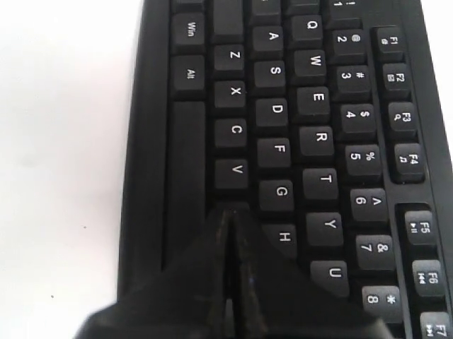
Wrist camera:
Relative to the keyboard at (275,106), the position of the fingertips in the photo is lower.
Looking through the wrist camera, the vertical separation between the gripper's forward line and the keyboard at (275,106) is 1.5 inches up.
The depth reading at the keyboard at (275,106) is 6.3 inches.
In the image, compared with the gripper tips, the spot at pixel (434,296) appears lower.
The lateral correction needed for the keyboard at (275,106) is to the right.
